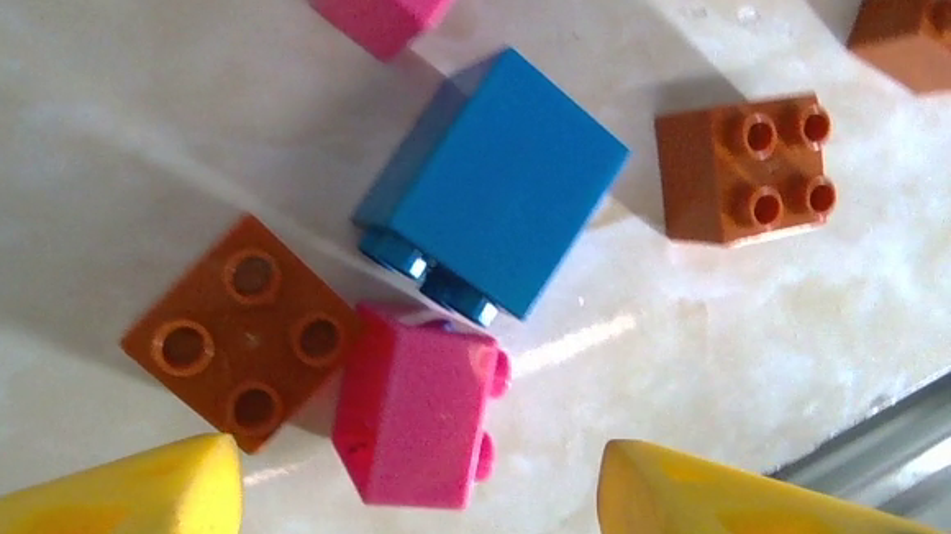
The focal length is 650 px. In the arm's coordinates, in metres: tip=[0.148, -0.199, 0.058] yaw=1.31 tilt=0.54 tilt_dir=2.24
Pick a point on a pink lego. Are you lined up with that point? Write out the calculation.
Pink lego: pixel (418, 410)
Going straight down, the gripper lands at: (385, 430)
Gap right in the picture ≈ 0.006 m
Gap up in the picture ≈ 0.003 m
Picture right, in the arm's axes = (cos(yaw), sin(yaw)) = (cos(1.31), sin(1.31)) = (0.258, 0.966)
Picture up, in the arm's axes = (-sin(yaw), cos(yaw)) = (-0.966, 0.258)
Move = gap right × picture right + gap up × picture up = 0.006 × (0.258, 0.966) + 0.003 × (-0.966, 0.258) = (-0.001, 0.007) m
Target = tip + move = (0.148, -0.199) + (-0.001, 0.007) = (0.147, -0.192) m
Length of the move = √((-0.001)² + 0.007²) = 0.007 m
Lined up (within 0.02 m)? 0.007 < 0.02, so yes
